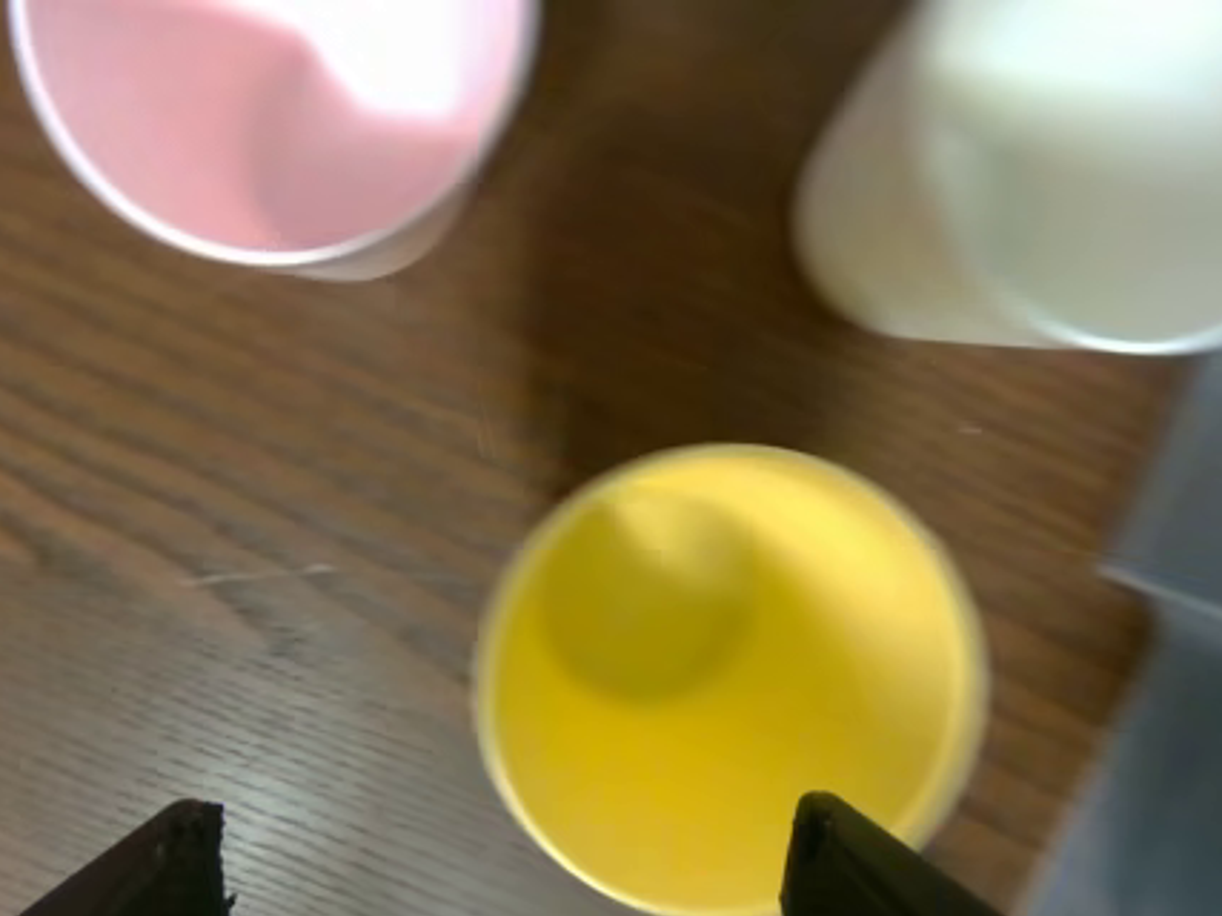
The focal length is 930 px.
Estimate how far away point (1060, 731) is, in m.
0.231
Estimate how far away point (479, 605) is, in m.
0.228
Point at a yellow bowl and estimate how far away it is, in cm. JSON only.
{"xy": [728, 642], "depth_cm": 22.0}
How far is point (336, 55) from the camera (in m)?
0.216
